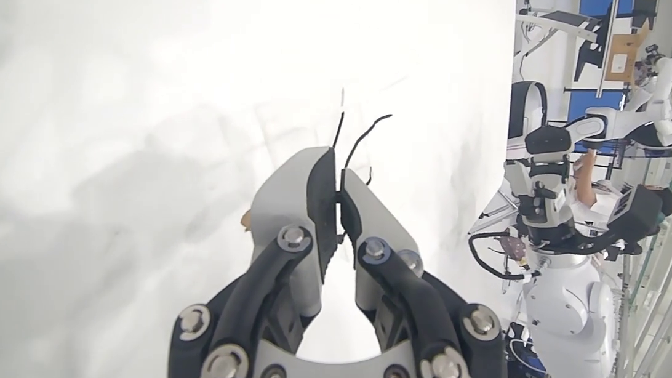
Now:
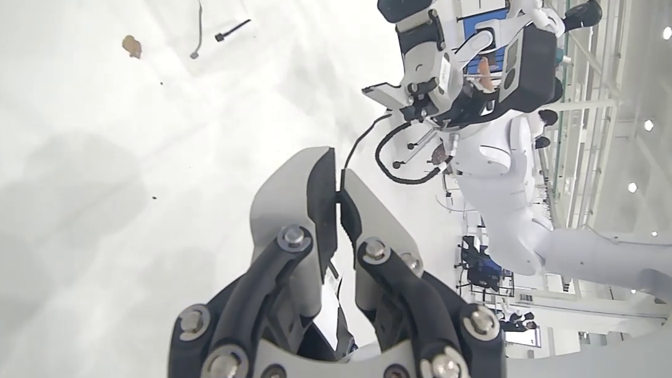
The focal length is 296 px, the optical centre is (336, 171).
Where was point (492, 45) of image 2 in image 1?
[602, 134]
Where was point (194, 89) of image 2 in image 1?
hidden
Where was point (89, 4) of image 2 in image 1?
[221, 190]
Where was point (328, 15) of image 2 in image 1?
[445, 139]
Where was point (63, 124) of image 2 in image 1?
[166, 318]
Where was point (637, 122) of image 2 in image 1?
out of view
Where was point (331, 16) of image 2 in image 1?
[448, 140]
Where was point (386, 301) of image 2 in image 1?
on the gripper
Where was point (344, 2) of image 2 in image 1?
[465, 120]
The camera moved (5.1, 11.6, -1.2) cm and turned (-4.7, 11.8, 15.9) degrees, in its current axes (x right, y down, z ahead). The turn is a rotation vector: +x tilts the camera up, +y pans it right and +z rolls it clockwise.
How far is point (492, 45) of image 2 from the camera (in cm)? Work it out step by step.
Match in image 1: (602, 134)
Lens distortion: too large to triangulate
Depth: about 247.8 cm
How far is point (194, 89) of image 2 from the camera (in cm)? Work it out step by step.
Match in image 1: hidden, so can't triangulate
Depth: about 22.0 cm
